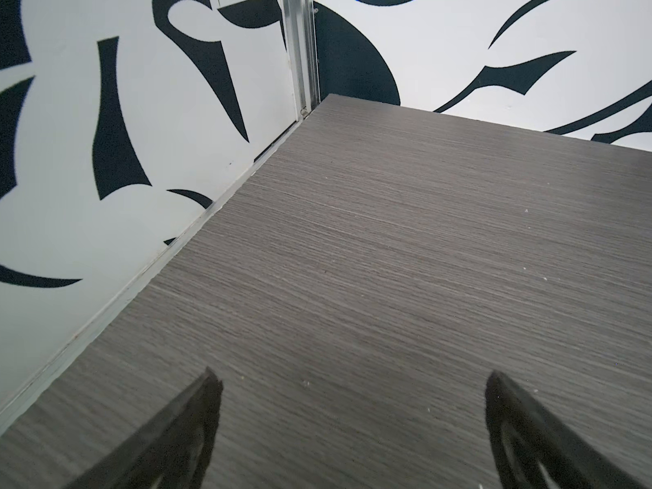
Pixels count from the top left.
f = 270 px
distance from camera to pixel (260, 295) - 0.211 metres.
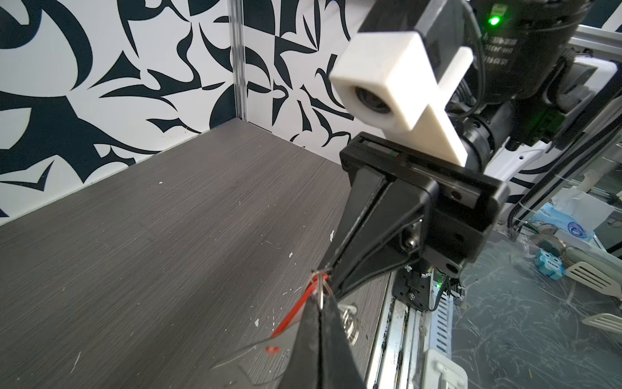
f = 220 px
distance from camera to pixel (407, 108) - 0.081 metres.
